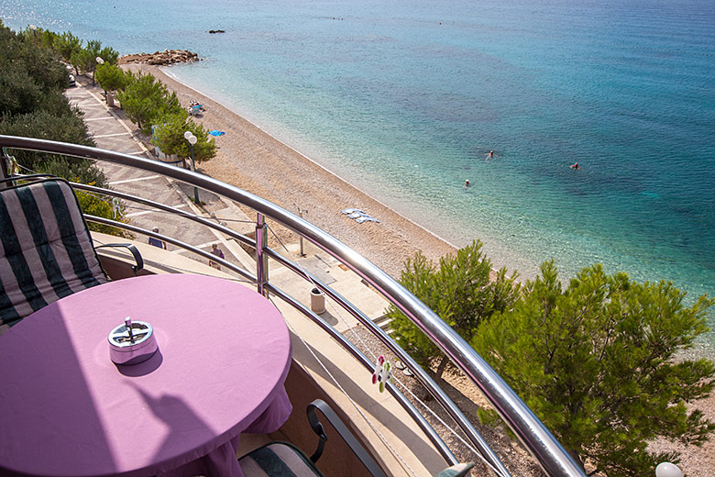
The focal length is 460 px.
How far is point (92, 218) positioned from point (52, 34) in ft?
180

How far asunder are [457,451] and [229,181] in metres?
19.5

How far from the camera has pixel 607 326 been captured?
951cm

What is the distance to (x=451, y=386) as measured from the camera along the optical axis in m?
12.3

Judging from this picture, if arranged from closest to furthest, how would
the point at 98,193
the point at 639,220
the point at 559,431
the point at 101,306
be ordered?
the point at 101,306 → the point at 98,193 → the point at 559,431 → the point at 639,220

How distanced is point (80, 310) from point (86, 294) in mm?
152

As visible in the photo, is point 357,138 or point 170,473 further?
point 357,138

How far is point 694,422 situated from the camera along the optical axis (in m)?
8.73

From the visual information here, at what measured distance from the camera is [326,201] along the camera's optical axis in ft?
81.9

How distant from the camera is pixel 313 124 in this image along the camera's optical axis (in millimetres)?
39219

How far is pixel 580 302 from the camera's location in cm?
944

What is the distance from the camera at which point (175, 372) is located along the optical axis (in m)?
1.84

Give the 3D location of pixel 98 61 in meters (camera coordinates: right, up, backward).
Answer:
(-17.74, 12.15, -31.72)

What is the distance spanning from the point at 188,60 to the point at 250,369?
222 feet

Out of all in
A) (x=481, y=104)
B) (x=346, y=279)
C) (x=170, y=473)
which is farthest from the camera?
(x=481, y=104)

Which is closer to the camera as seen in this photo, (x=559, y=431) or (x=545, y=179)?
(x=559, y=431)

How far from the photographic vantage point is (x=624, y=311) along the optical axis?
9484 millimetres

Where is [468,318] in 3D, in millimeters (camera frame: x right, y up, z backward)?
(2989, -2152, -12422)

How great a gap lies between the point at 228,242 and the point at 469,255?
781cm

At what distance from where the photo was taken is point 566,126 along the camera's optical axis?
1752 inches

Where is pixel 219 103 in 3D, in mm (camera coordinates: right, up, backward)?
(-12637, 12386, -42406)

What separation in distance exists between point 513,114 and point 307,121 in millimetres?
21182

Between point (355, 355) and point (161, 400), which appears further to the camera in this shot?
point (355, 355)
